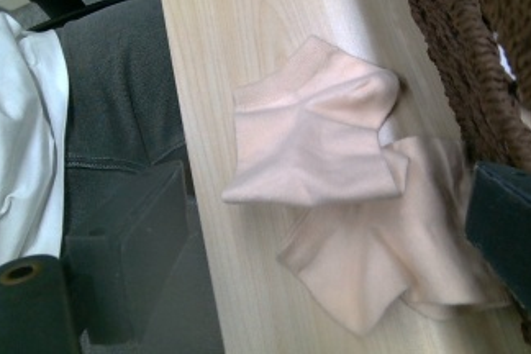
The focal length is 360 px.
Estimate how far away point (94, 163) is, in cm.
30.7
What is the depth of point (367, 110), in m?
0.206
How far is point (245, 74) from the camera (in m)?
0.227
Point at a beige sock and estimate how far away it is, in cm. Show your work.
Location: (313, 112)
Opposite edges: (235, 122), (382, 122)
Size in the image = 382 - 235 = 147 px
Real size ≈ 8.8 cm
Distance = focal length * real size / size in the image = 360 * 8.8 / 147 = 21.6 cm
